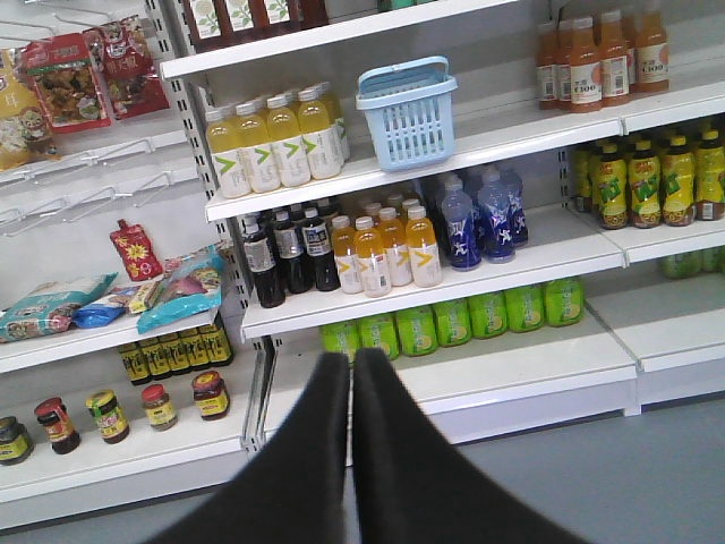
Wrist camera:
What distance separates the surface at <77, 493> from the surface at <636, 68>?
167 centimetres

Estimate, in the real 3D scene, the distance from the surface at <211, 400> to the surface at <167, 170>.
I'd say 61 centimetres.

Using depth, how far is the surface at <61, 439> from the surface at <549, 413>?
Looks like 120 centimetres.

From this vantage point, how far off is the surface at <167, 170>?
Roughly 149 centimetres.

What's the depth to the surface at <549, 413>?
About 136 centimetres.

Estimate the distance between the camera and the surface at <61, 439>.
Estimated at 140 centimetres.

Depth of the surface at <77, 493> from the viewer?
Looks like 136 centimetres.

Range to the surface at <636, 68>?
Its depth is about 133 centimetres.

